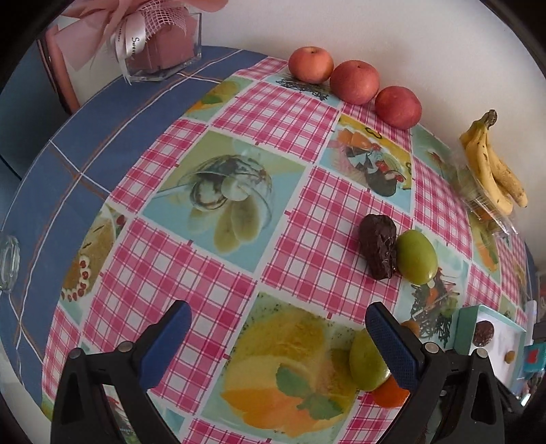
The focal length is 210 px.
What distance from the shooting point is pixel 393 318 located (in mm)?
86

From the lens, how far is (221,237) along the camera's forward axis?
0.158 metres

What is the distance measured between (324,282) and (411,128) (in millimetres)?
318

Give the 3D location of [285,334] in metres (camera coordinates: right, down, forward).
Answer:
(0.006, 0.068, 0.140)

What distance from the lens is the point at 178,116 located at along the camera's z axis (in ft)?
0.649

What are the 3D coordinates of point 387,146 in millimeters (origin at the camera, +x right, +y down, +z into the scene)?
(144, -121, 224)

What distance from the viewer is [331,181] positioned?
0.189 meters

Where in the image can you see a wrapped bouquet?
(147, 30)

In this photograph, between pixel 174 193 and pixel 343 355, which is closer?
pixel 343 355

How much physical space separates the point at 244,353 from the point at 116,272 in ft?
0.395

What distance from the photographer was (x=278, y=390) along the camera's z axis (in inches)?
4.91

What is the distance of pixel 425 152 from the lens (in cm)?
25.1

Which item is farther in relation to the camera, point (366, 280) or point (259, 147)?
point (259, 147)

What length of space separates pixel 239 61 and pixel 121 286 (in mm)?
381

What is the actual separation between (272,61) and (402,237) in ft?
1.183

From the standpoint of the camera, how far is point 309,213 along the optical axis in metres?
0.175

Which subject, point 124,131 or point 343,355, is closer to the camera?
point 343,355

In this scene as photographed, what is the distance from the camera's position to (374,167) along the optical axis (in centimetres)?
20.4
